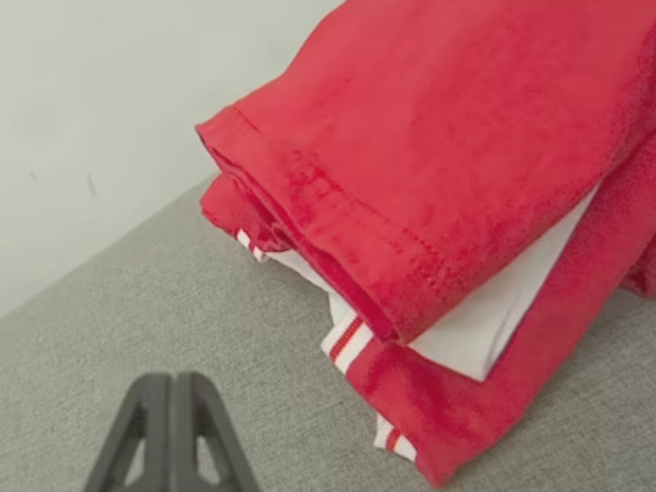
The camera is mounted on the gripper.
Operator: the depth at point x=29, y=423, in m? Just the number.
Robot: 0.310
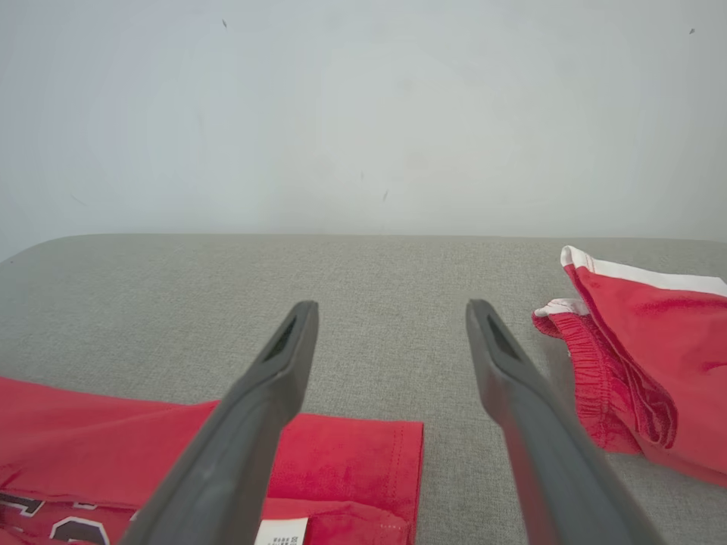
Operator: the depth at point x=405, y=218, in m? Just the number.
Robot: 0.589
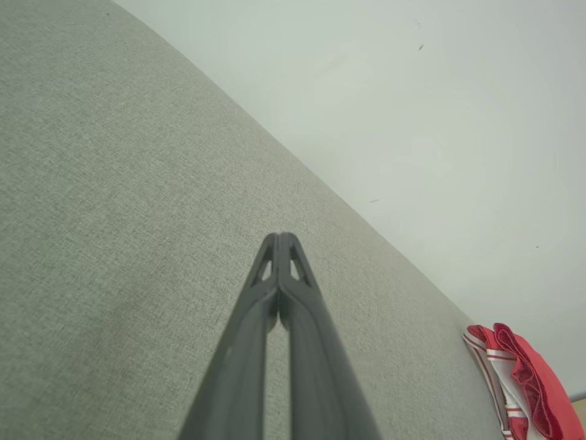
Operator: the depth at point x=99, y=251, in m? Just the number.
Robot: 0.155
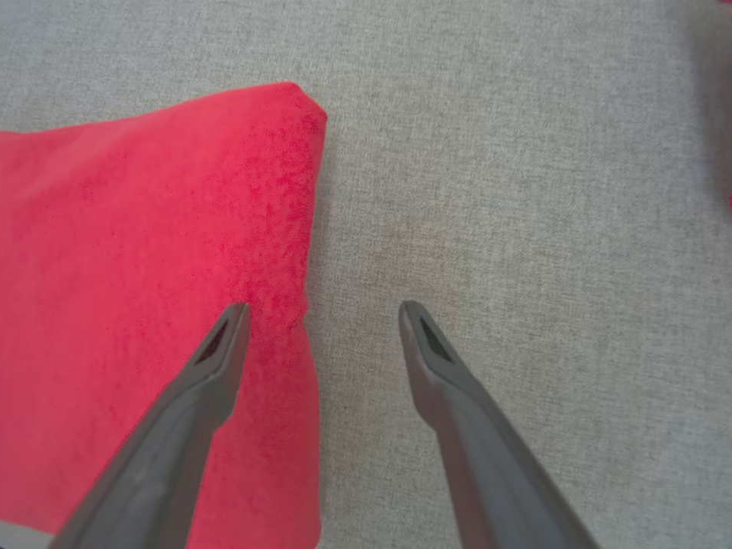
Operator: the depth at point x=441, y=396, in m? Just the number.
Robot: 0.078
